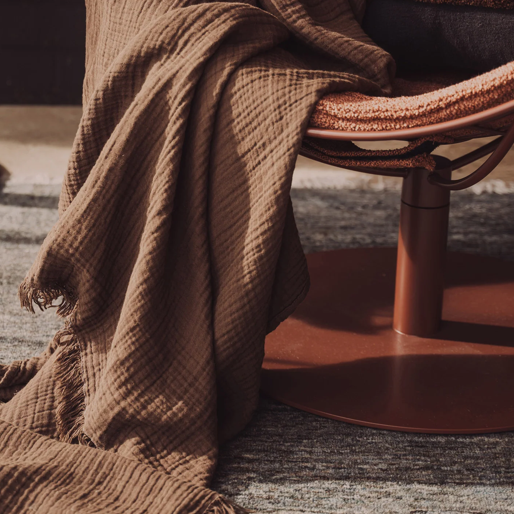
Please report the distance between the lens and the chair pedestal column located at 421,255. -> Roughly 2.54 m.
Point 367,407 is how far from the camera? -> Roughly 2.43 m.
Looking at this photo, what's the depth of point 99,294? -> Roughly 2.40 m.
